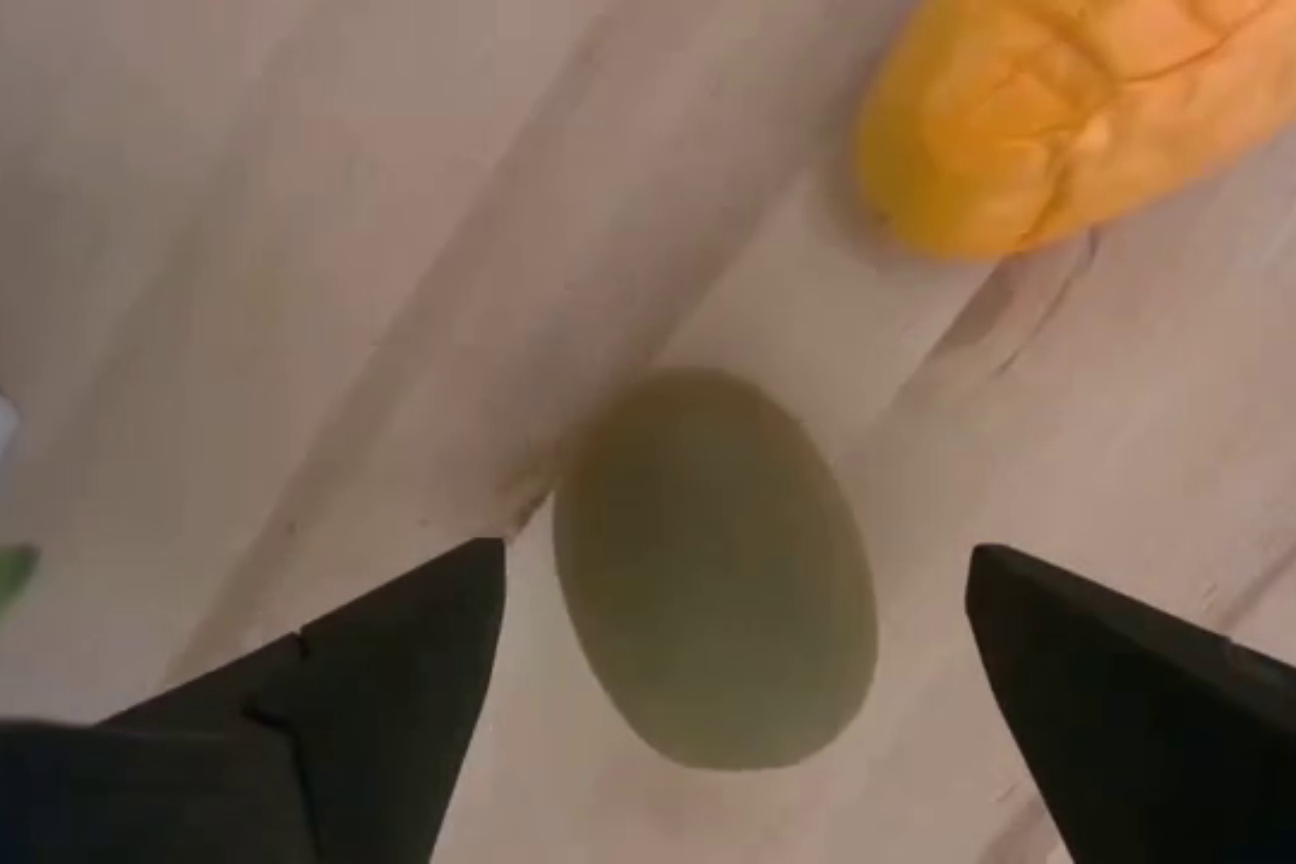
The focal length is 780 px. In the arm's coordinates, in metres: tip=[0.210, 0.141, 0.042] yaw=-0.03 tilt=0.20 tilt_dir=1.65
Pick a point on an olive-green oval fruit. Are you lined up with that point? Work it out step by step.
Olive-green oval fruit: pixel (714, 570)
Spot straight below the gripper: (744, 536)
Gap right in the picture: about -0.005 m
Gap up in the picture: about -0.005 m
Picture right, in the arm's axes = (cos(yaw), sin(yaw)) = (cos(-0.03), sin(-0.03)) = (1.000, -0.030)
Picture up, in the arm's axes = (-sin(yaw), cos(yaw)) = (0.030, 1.000)
Move = gap right * picture right + gap up * picture up = -0.005 * (1.000, -0.030) + (-0.005) * (0.030, 1.000) = (-0.005, -0.005) m
Target = tip + move = (0.210, 0.141) + (-0.005, -0.005) = (0.205, 0.136) m
Distance to move = sqrt((-0.005)^2 + (-0.005)^2) = 0.007 m
Lined up (within 0.02 m)? 0.007 < 0.02, so yes
